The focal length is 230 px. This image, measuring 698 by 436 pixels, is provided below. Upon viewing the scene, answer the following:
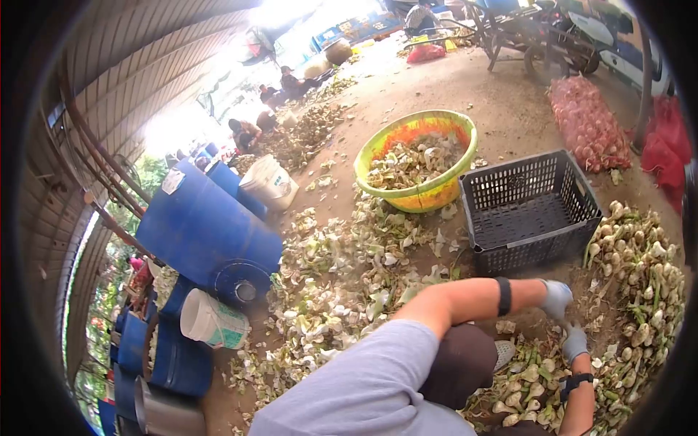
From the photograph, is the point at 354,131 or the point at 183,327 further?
the point at 354,131

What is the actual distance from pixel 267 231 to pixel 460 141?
119.3cm

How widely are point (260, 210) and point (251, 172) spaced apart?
0.34 m

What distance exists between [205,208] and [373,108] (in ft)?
5.64

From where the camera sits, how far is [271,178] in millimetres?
1471

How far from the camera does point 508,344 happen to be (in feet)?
1.52

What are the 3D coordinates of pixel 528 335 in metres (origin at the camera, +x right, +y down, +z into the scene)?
(0.536, 0.383, 0.482)

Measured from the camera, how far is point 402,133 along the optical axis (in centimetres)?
116.9

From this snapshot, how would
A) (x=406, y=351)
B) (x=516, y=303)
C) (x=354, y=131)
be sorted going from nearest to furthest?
1. (x=406, y=351)
2. (x=516, y=303)
3. (x=354, y=131)

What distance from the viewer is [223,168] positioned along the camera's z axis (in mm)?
1491

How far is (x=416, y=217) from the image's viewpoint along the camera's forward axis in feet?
3.16

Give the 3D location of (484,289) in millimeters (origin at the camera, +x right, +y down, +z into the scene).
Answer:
(190, 114, 291)

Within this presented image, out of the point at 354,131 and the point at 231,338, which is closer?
the point at 231,338

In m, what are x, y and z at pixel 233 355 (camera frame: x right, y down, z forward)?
(-0.776, 0.865, 1.011)

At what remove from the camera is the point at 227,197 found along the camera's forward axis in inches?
41.96

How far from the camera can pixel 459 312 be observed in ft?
0.91

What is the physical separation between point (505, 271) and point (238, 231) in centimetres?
119.7

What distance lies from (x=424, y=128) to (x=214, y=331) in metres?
1.56

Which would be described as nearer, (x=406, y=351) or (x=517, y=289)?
(x=406, y=351)

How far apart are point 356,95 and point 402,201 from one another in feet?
6.96

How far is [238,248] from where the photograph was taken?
102.7 centimetres

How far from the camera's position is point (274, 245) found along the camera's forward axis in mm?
1215

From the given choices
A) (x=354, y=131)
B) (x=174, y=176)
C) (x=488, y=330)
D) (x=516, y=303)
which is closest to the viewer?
(x=516, y=303)
